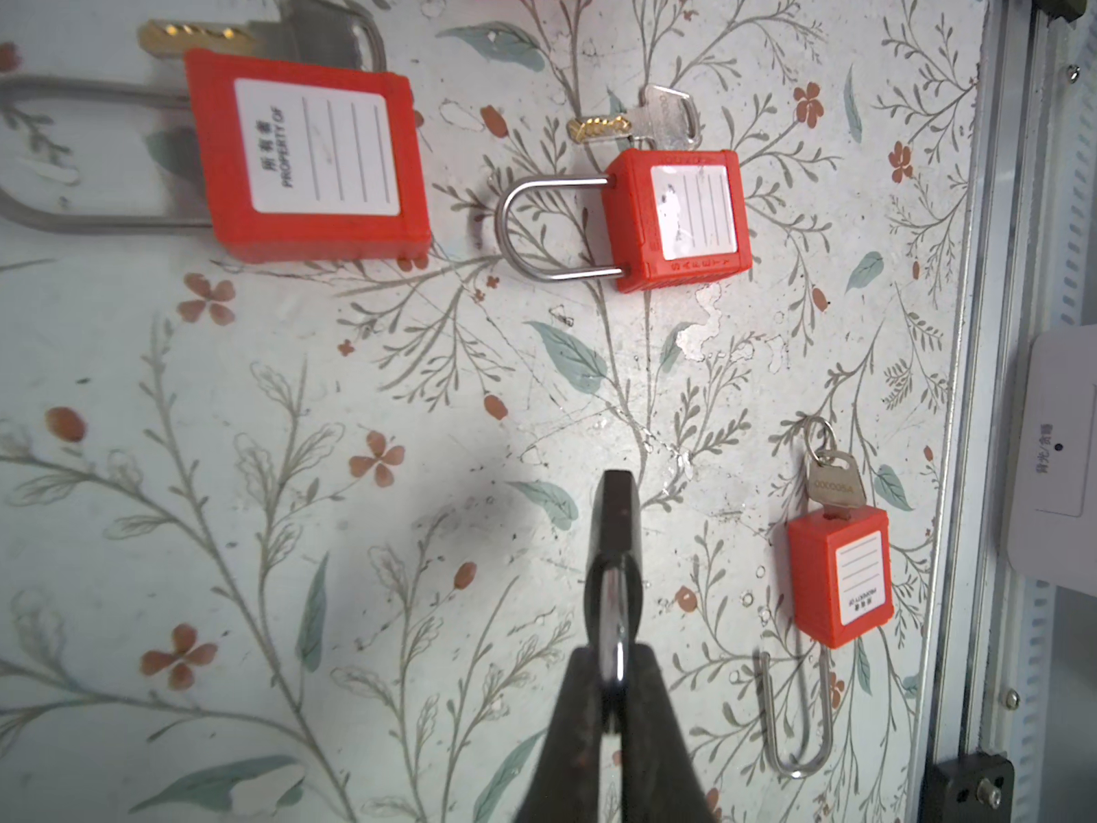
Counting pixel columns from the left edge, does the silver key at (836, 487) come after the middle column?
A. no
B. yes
B
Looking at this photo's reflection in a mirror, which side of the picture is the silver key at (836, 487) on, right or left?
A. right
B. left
B
